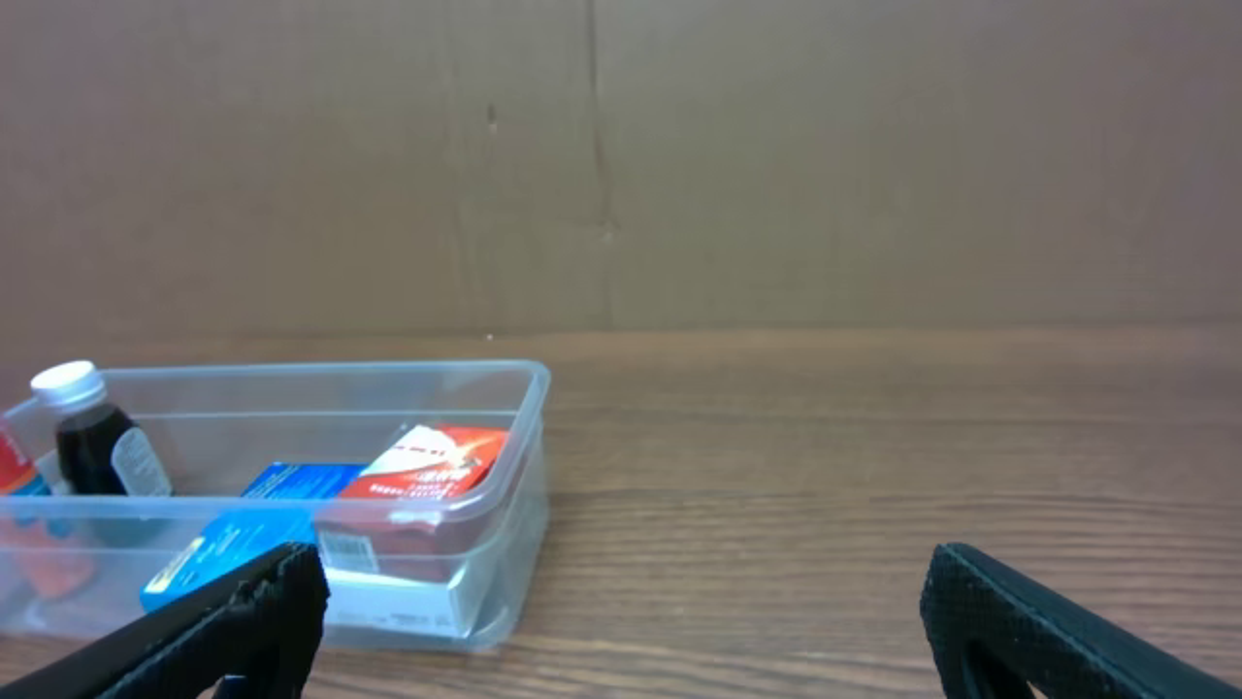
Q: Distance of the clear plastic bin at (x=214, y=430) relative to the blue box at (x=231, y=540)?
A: approx. 0.172 metres
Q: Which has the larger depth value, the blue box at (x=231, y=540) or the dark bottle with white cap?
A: the dark bottle with white cap
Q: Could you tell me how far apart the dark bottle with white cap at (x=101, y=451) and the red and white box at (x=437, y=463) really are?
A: approx. 0.222 metres
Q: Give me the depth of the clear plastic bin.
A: approx. 0.423 metres
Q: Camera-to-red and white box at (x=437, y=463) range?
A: approx. 0.329 metres
